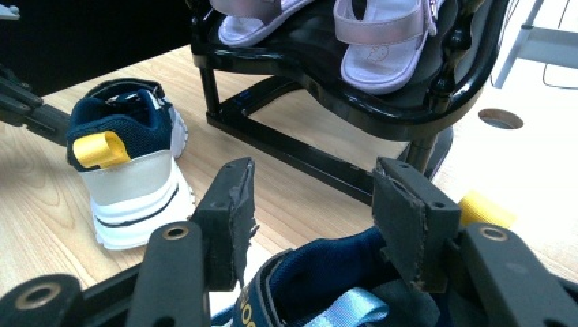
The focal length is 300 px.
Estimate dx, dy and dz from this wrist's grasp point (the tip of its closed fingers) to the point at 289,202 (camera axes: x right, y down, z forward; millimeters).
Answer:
(-7, 28, 165)

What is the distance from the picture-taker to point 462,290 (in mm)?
67

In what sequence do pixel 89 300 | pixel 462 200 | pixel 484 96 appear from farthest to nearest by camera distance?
pixel 484 96
pixel 462 200
pixel 89 300

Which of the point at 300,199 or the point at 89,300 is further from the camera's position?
the point at 300,199

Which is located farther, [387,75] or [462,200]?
[387,75]

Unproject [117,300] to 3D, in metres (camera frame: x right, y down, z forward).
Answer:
(-0.036, 0.029, 0.062)

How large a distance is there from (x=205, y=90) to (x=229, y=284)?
0.31 m

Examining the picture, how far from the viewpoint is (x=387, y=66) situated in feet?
0.69

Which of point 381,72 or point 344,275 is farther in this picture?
point 381,72

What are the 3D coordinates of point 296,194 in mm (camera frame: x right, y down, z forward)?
(9, 29, 285)

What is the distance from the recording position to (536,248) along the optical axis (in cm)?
23.3

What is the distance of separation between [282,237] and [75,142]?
6.45 inches

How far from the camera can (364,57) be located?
0.715 feet

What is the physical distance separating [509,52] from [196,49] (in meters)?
1.63

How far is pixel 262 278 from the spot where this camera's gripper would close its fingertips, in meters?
0.04

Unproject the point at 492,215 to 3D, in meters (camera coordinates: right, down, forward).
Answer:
(0.084, 0.021, 0.120)

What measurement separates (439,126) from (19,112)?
0.36 m

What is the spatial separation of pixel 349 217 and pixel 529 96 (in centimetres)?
34.6

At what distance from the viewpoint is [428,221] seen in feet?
0.24

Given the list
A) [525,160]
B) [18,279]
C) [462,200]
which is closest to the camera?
[462,200]

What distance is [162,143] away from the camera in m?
0.23

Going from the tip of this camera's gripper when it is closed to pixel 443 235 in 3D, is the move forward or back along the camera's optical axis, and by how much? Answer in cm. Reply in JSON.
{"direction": "back", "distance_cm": 4.0}

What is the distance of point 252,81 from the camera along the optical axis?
0.47m

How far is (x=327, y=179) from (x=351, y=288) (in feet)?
0.45

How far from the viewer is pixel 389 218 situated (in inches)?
3.61

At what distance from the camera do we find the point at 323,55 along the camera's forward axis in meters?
0.25

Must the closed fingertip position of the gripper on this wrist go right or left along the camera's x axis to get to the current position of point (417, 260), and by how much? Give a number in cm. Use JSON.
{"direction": "right", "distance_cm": 2.5}
